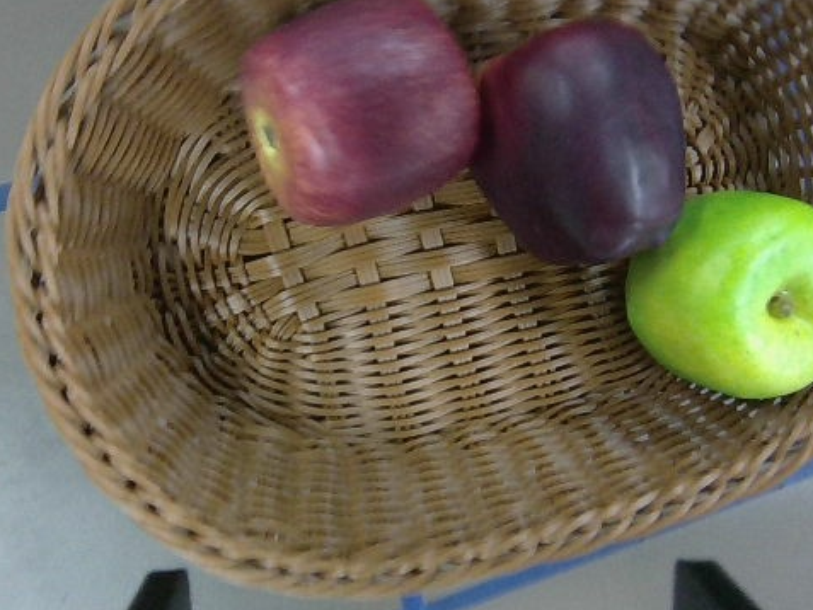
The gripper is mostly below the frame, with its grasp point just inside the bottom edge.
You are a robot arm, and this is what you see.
1. Project the fingertip-to-maroon apple at pixel (578, 164) vector onto the approach axis: how long is it? No need to be exact.
0.10 m
2. I'd like to know the vertical offset, gripper frame, from my fingers' line to the maroon apple at pixel (578, 164). No need to be exact.
up by 0.09 m
3. to reach the maroon apple at pixel (578, 164) do the jaws go right?
yes
